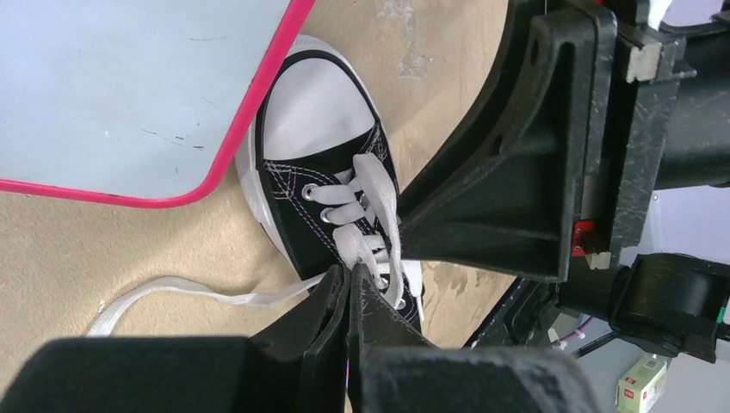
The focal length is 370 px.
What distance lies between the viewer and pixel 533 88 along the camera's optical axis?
109 mm

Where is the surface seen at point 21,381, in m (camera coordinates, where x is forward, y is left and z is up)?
(0.030, 0.029, -0.014)

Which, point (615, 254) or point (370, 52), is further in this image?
point (370, 52)

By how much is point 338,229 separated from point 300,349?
0.411 ft

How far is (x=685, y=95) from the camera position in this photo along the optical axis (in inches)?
4.52

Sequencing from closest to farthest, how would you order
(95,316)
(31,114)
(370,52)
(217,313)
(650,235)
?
(31,114) → (95,316) → (217,313) → (370,52) → (650,235)

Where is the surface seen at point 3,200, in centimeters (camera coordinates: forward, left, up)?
(14.6, 14.6, 0.4)

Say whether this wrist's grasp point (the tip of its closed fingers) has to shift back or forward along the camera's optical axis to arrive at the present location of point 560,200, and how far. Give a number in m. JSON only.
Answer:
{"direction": "back", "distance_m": 0.018}

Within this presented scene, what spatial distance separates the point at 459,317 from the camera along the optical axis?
33.8 cm

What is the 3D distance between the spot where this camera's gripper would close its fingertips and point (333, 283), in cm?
3.3

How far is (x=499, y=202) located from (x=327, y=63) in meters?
0.104

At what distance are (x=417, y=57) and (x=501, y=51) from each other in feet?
0.400

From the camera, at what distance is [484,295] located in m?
0.357

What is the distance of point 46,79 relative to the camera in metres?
0.098

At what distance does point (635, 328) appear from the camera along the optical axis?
1.081 feet

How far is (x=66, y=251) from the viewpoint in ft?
0.526

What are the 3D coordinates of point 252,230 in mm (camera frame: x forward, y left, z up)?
(209, 67, -11)

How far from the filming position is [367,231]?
198mm

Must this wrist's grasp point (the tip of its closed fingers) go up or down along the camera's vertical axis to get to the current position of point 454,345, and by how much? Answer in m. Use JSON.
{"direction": "down", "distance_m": 0.100}

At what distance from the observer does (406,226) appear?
0.548 feet

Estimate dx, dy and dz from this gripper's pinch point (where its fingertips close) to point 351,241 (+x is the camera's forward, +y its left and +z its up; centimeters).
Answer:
(3.6, 0.2, 0.9)

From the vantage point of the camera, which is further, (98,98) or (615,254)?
(615,254)

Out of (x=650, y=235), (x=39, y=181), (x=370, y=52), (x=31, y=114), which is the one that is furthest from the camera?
(x=650, y=235)

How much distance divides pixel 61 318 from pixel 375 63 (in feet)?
0.711

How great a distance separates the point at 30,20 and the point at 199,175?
65 mm

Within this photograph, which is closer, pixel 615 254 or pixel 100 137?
pixel 100 137

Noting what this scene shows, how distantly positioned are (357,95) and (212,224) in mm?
103
